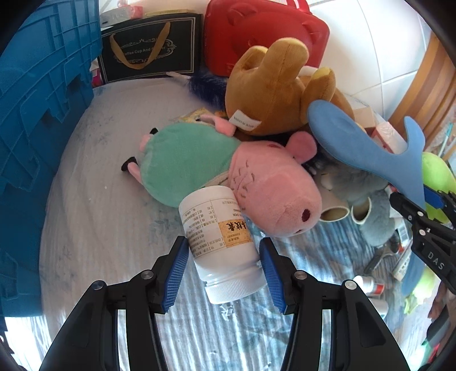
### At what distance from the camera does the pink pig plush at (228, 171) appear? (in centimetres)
14.6

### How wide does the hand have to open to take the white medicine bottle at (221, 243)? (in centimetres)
4.1

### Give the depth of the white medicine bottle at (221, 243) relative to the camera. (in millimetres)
105

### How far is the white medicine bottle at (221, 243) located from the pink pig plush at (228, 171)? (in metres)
0.064

